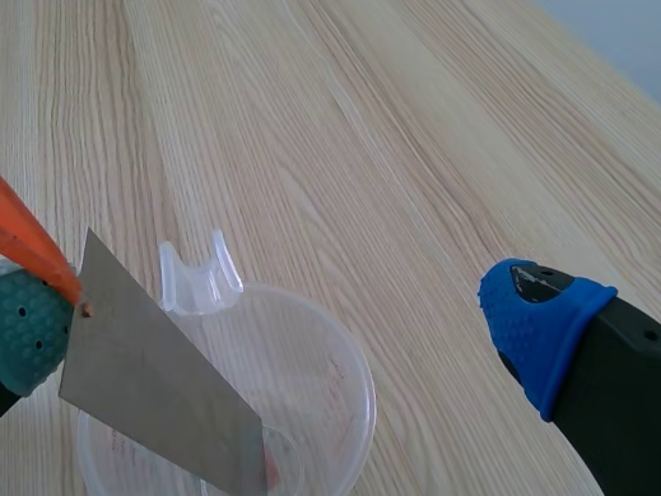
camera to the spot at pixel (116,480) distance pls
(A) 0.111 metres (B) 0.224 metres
B

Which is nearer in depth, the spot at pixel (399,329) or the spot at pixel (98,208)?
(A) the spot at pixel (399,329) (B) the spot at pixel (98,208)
A

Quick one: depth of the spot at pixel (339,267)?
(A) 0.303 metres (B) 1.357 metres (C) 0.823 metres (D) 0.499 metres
A

